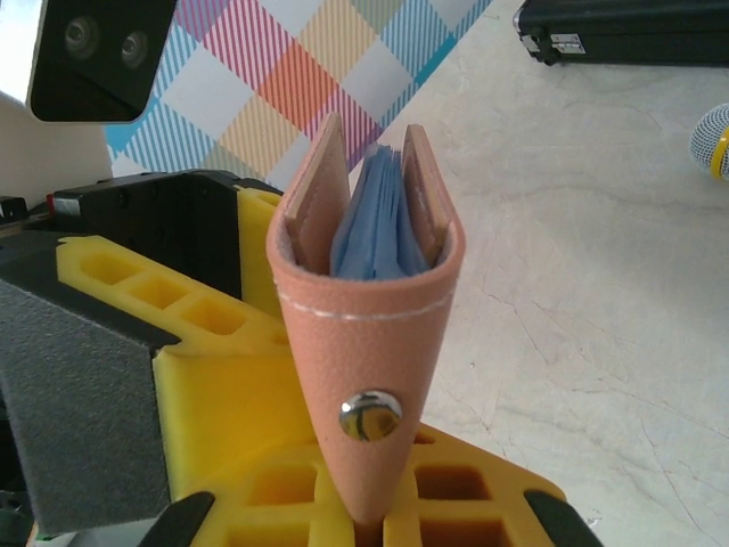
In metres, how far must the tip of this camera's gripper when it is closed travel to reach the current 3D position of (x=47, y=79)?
0.11

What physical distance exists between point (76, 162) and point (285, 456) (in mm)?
118

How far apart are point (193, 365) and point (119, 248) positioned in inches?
1.46

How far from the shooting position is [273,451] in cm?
7.6

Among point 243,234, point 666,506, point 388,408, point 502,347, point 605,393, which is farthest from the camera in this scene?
point 502,347

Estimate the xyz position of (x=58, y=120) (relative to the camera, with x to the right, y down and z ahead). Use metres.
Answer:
(-0.077, -0.040, 0.114)

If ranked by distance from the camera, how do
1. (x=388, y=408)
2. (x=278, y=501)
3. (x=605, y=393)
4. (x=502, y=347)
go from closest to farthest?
(x=388, y=408)
(x=278, y=501)
(x=605, y=393)
(x=502, y=347)

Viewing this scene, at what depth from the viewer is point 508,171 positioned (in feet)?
1.47

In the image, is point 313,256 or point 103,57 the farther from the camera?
point 103,57

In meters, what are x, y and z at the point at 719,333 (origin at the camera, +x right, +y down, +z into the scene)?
(0.219, 0.035, 0.269)

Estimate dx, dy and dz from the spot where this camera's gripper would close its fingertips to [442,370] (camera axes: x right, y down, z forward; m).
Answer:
(0.071, 0.049, 0.299)

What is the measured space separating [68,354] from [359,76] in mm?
660

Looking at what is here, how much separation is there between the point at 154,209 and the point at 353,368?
4.76 inches

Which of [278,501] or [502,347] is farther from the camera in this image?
[502,347]

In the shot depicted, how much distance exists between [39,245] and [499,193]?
41.6 cm

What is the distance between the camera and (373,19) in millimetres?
628

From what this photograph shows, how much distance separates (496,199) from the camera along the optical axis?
442 mm

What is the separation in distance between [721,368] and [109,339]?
12.56 inches

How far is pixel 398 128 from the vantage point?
0.63m

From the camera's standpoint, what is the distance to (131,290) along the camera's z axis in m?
0.08

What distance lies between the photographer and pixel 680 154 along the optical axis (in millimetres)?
336

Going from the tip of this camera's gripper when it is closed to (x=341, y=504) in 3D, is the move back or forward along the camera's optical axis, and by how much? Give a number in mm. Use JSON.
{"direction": "back", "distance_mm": 33}

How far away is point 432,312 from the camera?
0.05m

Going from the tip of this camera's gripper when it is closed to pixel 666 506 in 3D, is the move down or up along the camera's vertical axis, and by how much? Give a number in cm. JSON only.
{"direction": "down", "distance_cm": 9.5}

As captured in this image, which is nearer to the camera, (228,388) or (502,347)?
(228,388)

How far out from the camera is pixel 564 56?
0.44m

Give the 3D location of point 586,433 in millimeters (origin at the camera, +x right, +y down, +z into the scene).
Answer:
(150, 105, 293)
